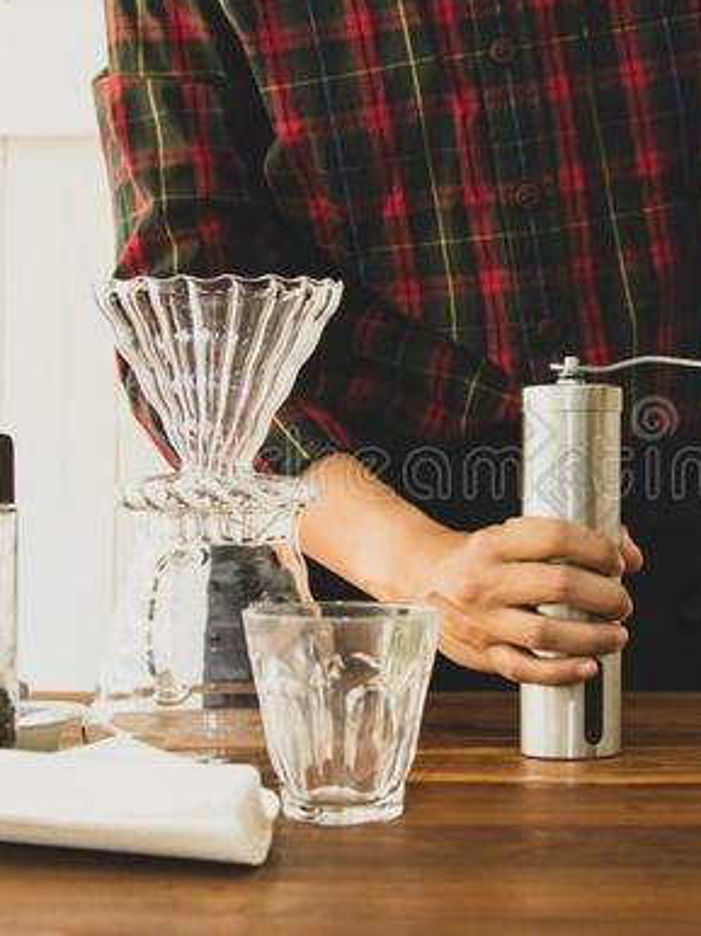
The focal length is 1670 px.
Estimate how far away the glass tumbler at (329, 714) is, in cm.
63.9
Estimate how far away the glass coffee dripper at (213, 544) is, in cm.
74.5
